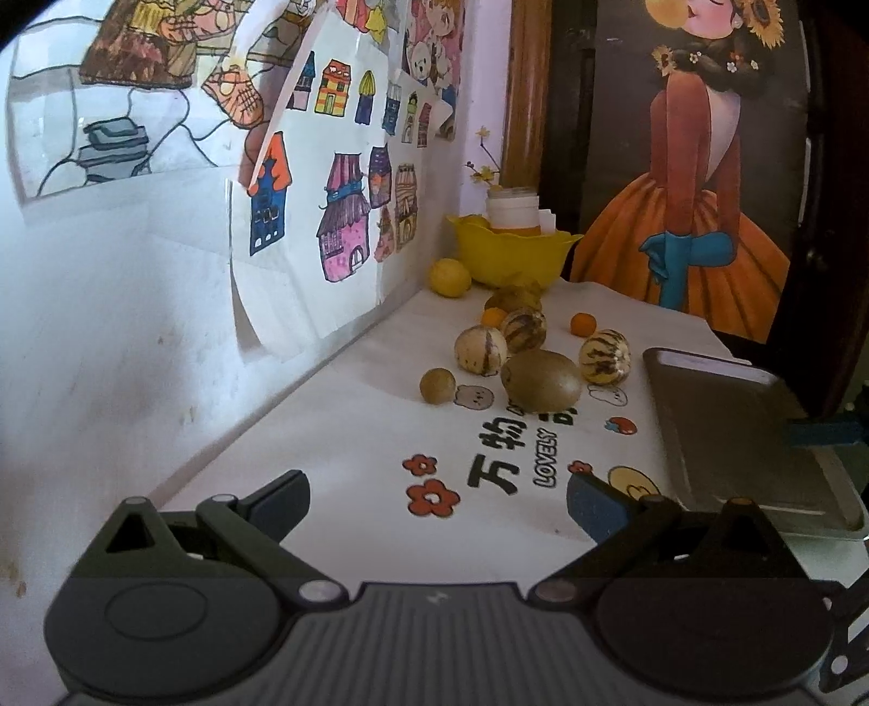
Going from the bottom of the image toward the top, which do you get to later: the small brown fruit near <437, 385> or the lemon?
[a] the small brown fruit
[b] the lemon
b
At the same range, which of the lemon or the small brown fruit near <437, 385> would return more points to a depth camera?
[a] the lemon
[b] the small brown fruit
a
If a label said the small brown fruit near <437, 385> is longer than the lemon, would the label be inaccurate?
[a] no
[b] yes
b
